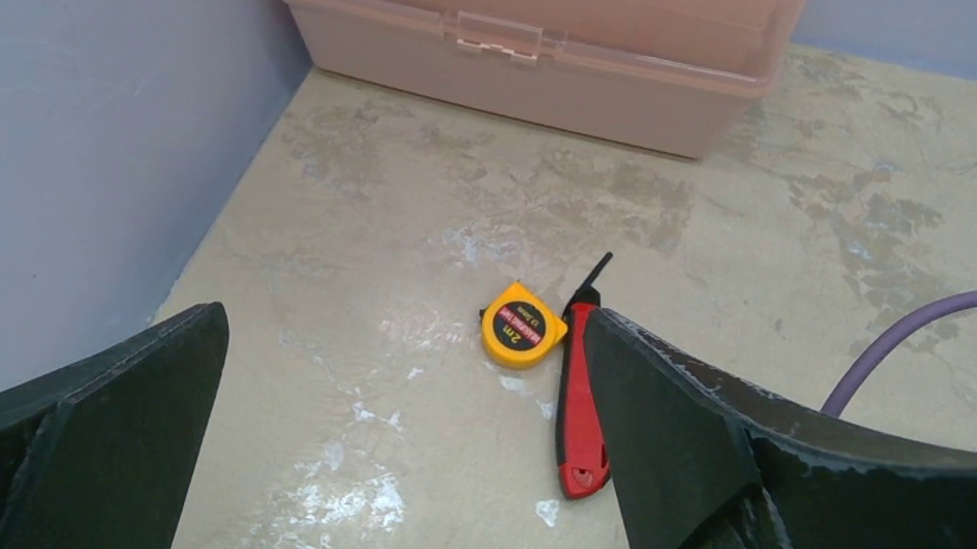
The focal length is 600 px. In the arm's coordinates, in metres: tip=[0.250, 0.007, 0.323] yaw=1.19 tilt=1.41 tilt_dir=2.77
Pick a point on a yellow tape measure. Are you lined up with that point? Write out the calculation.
Yellow tape measure: pixel (523, 330)
Spot straight below the gripper: (439, 499)
Error right in the picture: about 0.064 m
Error up in the picture: about 0.114 m
Picture right, in the arm's axes = (cos(yaw), sin(yaw)) = (cos(1.19), sin(1.19)) = (0.372, 0.928)
Picture up, in the arm's axes = (-sin(yaw), cos(yaw)) = (-0.928, 0.372)
Move = error right * picture right + error up * picture up = 0.064 * (0.372, 0.928) + 0.114 * (-0.928, 0.372) = (-0.082, 0.102) m
New position = tip + move = (0.250, 0.007) + (-0.082, 0.102) = (0.168, 0.109) m
Distance to move = sqrt((-0.082)^2 + 0.102^2) = 0.131 m
Lined up (within 0.02 m)? 0.131 >= 0.02, so no
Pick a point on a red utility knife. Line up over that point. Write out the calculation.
Red utility knife: pixel (584, 470)
Spot straight below the gripper: (439, 499)
Error right in the picture: about 0.099 m
Error up in the picture: about 0.015 m
Picture right, in the arm's axes = (cos(yaw), sin(yaw)) = (cos(1.19), sin(1.19)) = (0.372, 0.928)
Picture up, in the arm's axes = (-sin(yaw), cos(yaw)) = (-0.928, 0.372)
Move = error right * picture right + error up * picture up = 0.099 * (0.372, 0.928) + 0.015 * (-0.928, 0.372) = (0.023, 0.097) m
New position = tip + move = (0.250, 0.007) + (0.023, 0.097) = (0.273, 0.104) m
Distance to move = sqrt(0.023^2 + 0.097^2) = 0.100 m
Lined up before the move (within 0.02 m)? 0.100 >= 0.02, so no
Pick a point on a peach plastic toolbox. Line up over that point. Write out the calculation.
Peach plastic toolbox: pixel (572, 6)
Spot straight below the gripper: (439, 499)
Error right in the picture: about 0.105 m
Error up in the picture: about 0.319 m
Picture right, in the arm's axes = (cos(yaw), sin(yaw)) = (cos(1.19), sin(1.19)) = (0.372, 0.928)
Picture up, in the arm's axes = (-sin(yaw), cos(yaw)) = (-0.928, 0.372)
Move = error right * picture right + error up * picture up = 0.105 * (0.372, 0.928) + 0.319 * (-0.928, 0.372) = (-0.257, 0.216) m
New position = tip + move = (0.250, 0.007) + (-0.257, 0.216) = (-0.007, 0.223) m
Distance to move = sqrt((-0.257)^2 + 0.216^2) = 0.336 m
Lined up before the move (within 0.02 m)? 0.336 >= 0.02, so no
